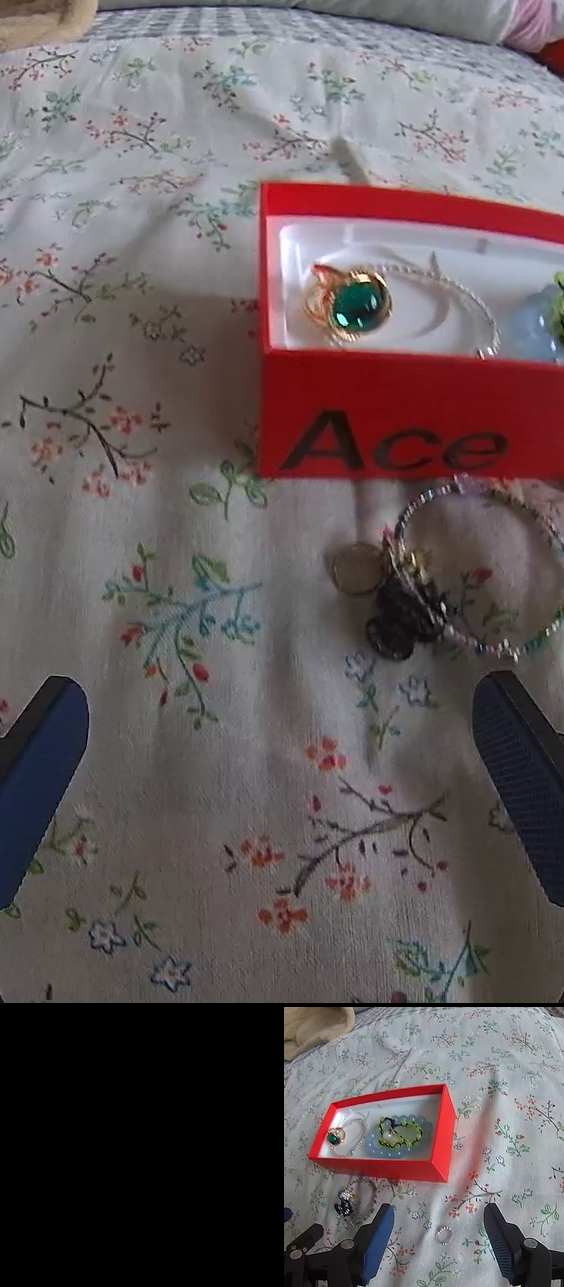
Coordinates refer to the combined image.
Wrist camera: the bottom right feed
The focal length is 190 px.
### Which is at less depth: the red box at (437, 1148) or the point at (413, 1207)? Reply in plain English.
That would be the red box at (437, 1148).

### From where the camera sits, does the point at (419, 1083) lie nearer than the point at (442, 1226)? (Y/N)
N

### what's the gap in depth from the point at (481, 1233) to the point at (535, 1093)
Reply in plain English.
The point at (535, 1093) is farther by 57mm.

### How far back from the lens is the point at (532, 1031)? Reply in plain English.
Looks like 284mm.

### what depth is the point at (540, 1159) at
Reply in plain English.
Its depth is about 178mm.

